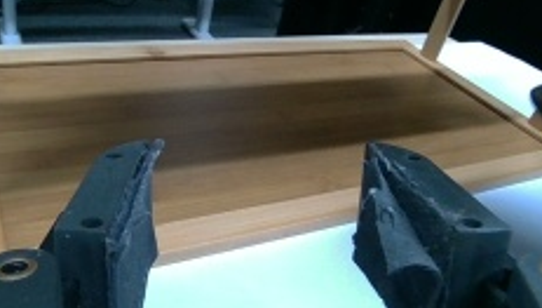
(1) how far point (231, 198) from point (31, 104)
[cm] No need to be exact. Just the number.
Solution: 15
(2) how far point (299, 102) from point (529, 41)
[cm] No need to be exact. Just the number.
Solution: 103
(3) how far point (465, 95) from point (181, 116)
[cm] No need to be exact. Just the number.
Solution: 29
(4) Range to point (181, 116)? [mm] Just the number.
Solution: 359
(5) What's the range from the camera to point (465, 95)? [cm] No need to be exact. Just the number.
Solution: 51
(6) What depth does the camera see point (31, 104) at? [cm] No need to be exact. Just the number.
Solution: 33
